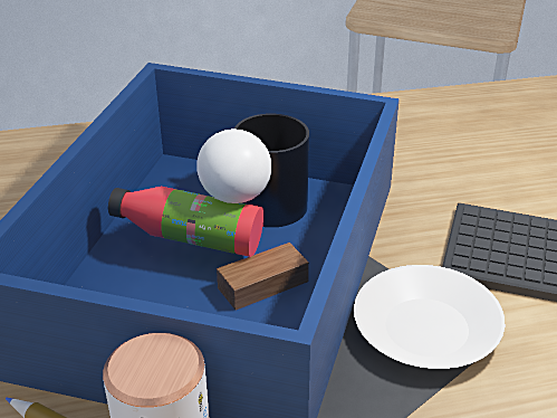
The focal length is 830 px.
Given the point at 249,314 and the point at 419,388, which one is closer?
the point at 419,388

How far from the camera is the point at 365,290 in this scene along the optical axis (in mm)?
817

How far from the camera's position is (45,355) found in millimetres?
715

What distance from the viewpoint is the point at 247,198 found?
82.2cm

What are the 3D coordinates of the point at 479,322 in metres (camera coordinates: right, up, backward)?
(0.195, -0.110, -0.795)

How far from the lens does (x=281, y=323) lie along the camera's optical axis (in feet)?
2.64

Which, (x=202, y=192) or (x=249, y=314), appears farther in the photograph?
(x=202, y=192)

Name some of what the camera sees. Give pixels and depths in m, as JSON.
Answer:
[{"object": "ball", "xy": [233, 165], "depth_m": 0.797}, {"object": "can", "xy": [159, 411], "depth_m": 0.596}]

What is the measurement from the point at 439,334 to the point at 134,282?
1.023 feet

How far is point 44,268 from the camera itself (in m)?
0.81

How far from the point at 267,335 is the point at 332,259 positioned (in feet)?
0.34

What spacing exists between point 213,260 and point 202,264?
0.01 m

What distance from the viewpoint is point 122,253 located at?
89.5cm

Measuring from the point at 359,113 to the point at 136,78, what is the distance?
0.843 ft

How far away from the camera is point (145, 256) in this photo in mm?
891

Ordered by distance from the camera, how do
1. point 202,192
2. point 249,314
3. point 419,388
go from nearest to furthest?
1. point 419,388
2. point 249,314
3. point 202,192

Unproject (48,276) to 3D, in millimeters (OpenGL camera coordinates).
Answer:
(-222, -66, -819)

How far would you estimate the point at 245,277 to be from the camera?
2.691 ft
